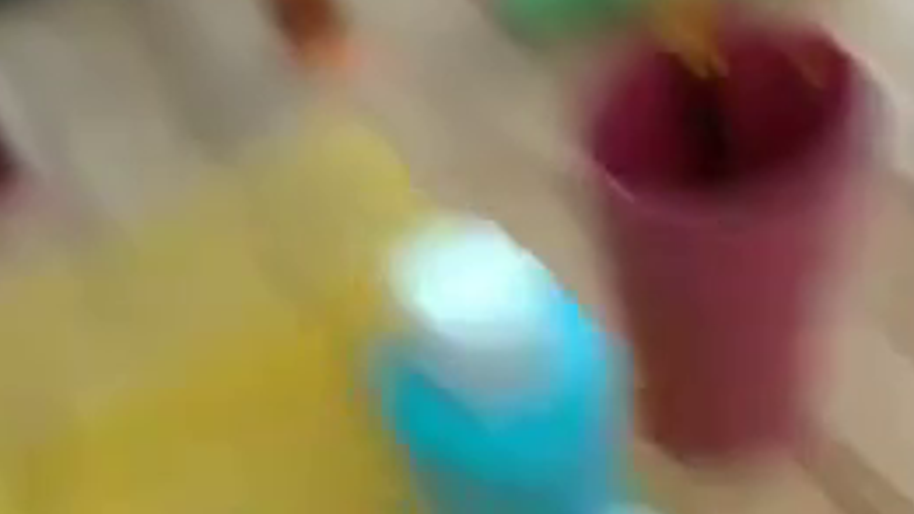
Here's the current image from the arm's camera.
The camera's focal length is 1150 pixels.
Operator: Starting at the bottle at <492, 372> and applying the offset to the magenta cup at <726, 155> twice, on which side of the magenta cup at <726, 155> do you land, right or left?
A. left
B. right
Robot: B
Operator: Rotate the picture 270 degrees clockwise. Does the magenta cup at <726, 155> end up below or above the bottle at <492, 372>?
A. above
B. below
Robot: A
Operator: A curtain is lowered over the photo from its top edge. Which of the magenta cup at <726, 155> or the bottle at <492, 372> gets covered first?
A. the magenta cup
B. the bottle
Robot: A
Operator: Suppose the magenta cup at <726, 155> and the bottle at <492, 372> were aligned directly in front of the lens, one behind the other. Which would hide the other, the magenta cup at <726, 155> or the bottle at <492, 372>?
A. the magenta cup
B. the bottle
Robot: B
Operator: Rebuilding this photo as paper cutout layers, should the bottle at <492, 372> be placed in front of the magenta cup at <726, 155>?
A. no
B. yes
Robot: B
Operator: Calling sorted(objects, key=lambda o: o.y) on pixel coordinates with y pointing down, which is last, the magenta cup at <726, 155> or the bottle at <492, 372>?
A. the magenta cup
B. the bottle
Robot: B
